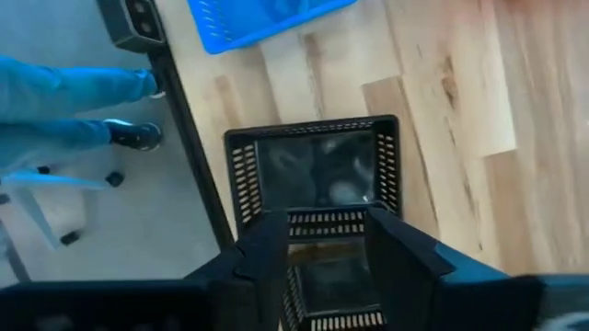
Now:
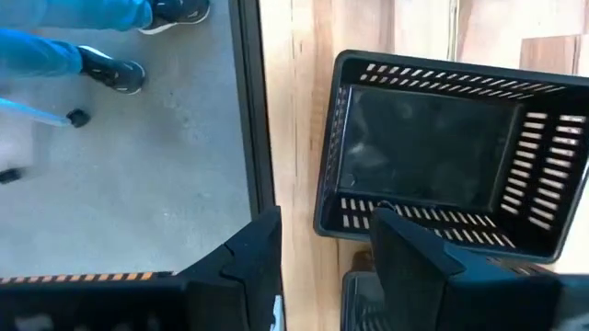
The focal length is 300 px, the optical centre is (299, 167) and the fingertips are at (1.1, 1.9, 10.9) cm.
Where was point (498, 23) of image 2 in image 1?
[342, 78]
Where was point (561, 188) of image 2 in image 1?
[394, 185]
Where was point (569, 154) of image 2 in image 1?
[393, 162]
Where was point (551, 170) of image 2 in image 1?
[390, 174]
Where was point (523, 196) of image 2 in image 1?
[386, 193]
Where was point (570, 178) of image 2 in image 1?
[395, 178]
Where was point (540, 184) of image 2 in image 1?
[388, 184]
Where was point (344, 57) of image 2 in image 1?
[228, 134]
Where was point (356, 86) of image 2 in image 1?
[258, 139]
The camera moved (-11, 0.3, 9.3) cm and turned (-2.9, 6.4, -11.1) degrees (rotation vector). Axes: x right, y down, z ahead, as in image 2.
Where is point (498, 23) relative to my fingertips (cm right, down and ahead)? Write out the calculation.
In image 1: (342, 78)
Lens distortion: small
With the camera's turn undone = (342, 78) rotated by (2.9, -6.4, 11.1) degrees = (327, 69)
Disparity in x = 327 - 498 = -171 px
Pixels from centre = 327 - 299 = 28 px
Depth = (focal length * move right - pixels from centre * move ahead) / disparity = (300 * (-11) - 28 * 9.3) / (-171) = (-3300 - 260.4) / (-171) = -3560.4 / (-171) = 20.8 cm
Right of the camera: about 13.9 cm
Down from the camera: about -10.1 cm
Offset = (right, down, depth) - fingertips = (13.9, -10.1, 20.8) - (1.1, 1.9, 10.9) = (12.8, -12.0, 9.9) cm
Between the fingers? no
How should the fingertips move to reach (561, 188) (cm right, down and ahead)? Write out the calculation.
In image 1: (394, 185)
Lens distortion: small
With the camera's turn undone = (394, 185) rotated by (2.9, -6.4, 11.1) degrees = (355, 184)
Disparity in x = 355 - 561 = -206 px
Pixels from centre = 355 - 299 = 56 px
Depth = (focal length * move right - pixels from centre * move ahead) / disparity = (300 * (-11) - 56 * 9.3) / (-206) = (-3300 - 520.8) / (-206) = -3820.8 / (-206) = 18.5 cm
Right of the camera: about 16.4 cm
Down from the camera: about 1.3 cm
Offset = (right, down, depth) - fingertips = (16.4, 1.3, 18.5) - (1.1, 1.9, 10.9) = (15.3, -0.6, 7.6) cm
Between the fingers? no
